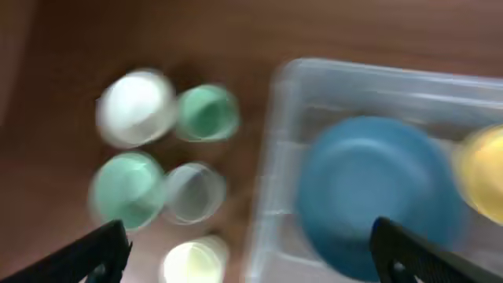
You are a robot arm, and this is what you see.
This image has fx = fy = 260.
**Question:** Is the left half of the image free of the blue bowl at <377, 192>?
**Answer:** yes

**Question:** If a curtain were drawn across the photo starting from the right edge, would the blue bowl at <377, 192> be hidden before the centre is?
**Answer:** yes

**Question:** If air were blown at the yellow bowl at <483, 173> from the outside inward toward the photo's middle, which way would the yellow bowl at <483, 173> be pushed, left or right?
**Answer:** left

